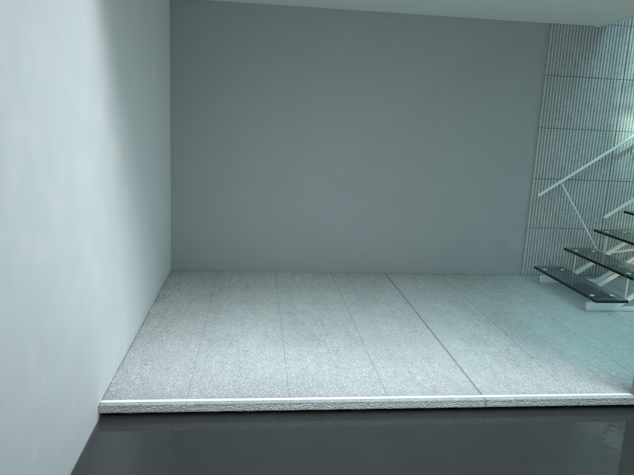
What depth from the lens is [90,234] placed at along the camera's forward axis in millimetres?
2126

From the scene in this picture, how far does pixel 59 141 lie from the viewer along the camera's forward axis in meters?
1.77

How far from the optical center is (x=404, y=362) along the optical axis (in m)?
2.83

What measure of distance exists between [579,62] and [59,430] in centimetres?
425

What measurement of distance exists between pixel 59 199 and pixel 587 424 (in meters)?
2.35

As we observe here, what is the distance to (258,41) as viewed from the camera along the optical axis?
157 inches

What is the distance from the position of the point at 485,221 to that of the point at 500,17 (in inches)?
61.4

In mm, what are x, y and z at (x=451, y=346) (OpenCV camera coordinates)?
(747, 715, 3057)

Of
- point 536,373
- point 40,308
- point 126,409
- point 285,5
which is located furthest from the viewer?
point 285,5

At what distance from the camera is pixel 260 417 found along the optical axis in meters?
2.37

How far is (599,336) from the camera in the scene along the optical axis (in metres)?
3.31

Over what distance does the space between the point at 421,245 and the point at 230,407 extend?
2481 mm

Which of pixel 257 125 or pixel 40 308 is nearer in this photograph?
pixel 40 308

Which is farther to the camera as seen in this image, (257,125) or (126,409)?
(257,125)

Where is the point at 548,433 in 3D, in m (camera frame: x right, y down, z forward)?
(0.99, 0.92, 2.34)

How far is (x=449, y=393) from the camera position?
254 cm

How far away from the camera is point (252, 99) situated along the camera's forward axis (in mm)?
4073

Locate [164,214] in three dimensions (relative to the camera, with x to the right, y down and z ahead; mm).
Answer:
(-1077, -30, 3873)

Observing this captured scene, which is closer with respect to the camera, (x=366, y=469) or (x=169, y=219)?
(x=366, y=469)

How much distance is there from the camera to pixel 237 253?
428 centimetres

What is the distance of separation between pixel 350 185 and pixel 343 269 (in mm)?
681

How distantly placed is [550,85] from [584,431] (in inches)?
111

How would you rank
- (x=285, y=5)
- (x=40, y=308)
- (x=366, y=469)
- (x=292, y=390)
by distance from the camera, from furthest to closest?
(x=285, y=5) > (x=292, y=390) > (x=366, y=469) > (x=40, y=308)
